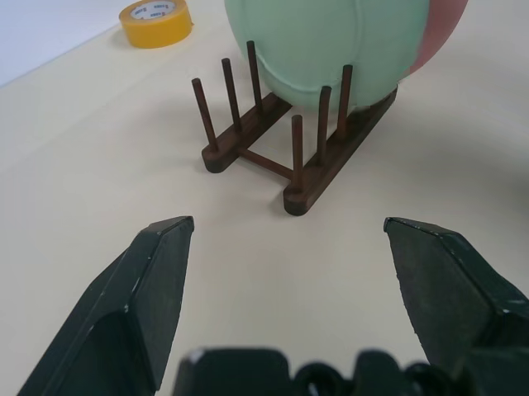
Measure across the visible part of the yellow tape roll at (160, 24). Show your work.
Physical size ≈ 10.8 cm
Edges: (121, 24), (193, 24)
Apparent size = 193 - 121 = 72 px
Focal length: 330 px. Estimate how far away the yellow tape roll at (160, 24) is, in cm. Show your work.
Depth = focal length · physical size / apparent size = 330 · 10.8 / 72 = 49.5 cm
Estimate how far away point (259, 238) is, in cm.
26.8
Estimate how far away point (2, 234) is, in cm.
29.4
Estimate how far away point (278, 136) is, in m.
0.347
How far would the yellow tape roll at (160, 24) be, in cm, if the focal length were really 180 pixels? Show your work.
Depth = focal length · physical size / apparent size = 180 · 10.8 / 72 = 27.0 cm
